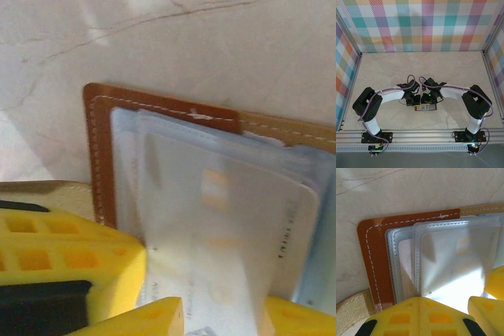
**Question:** Before approaching the credit card at pixel (x=287, y=217), how far must I move horizontally and vertically to be lined up? No need to be exact. Write numbers in words.
**Answer:** two centimetres to the right, then three centimetres up

**Question:** Up or down, in the image from the gripper's camera, to point the fingers at the pale card at pixel (x=284, y=233)?
**Answer:** up

**Question:** Should the jaws be shifted right to match up with the pale card at pixel (x=284, y=233)? (Y/N)
**Answer:** Y

